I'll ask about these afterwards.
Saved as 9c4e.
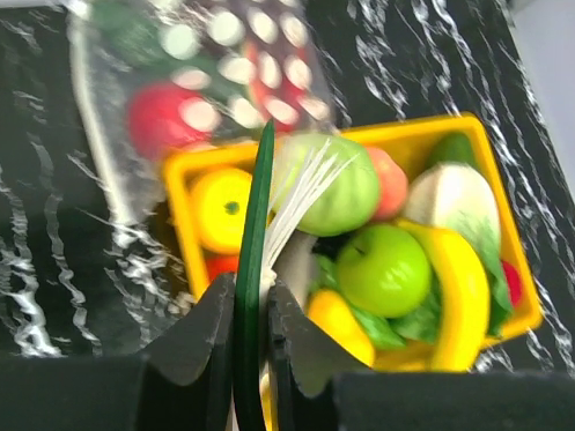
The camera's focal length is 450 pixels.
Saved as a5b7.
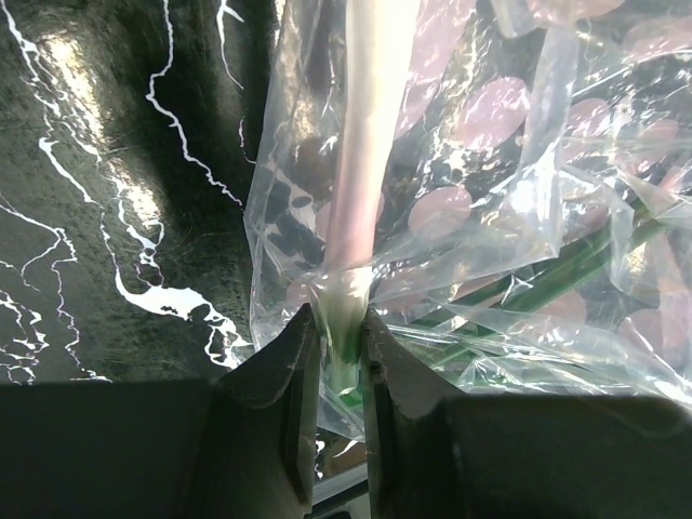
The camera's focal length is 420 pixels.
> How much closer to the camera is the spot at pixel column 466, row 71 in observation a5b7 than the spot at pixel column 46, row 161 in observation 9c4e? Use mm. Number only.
244
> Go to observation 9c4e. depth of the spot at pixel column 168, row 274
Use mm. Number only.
419
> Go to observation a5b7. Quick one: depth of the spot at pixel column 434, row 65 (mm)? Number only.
148
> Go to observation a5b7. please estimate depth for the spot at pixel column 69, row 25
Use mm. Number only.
108
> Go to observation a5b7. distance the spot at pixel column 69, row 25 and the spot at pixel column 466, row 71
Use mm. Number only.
124
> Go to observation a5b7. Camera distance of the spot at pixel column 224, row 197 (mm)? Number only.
148
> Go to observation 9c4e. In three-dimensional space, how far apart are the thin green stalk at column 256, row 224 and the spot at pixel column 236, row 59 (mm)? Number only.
309
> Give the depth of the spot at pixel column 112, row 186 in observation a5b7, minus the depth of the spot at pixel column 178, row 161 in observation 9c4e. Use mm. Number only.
-248
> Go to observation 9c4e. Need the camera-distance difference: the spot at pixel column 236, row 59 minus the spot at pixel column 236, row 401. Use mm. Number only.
294
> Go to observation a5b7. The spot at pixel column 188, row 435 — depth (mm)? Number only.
36
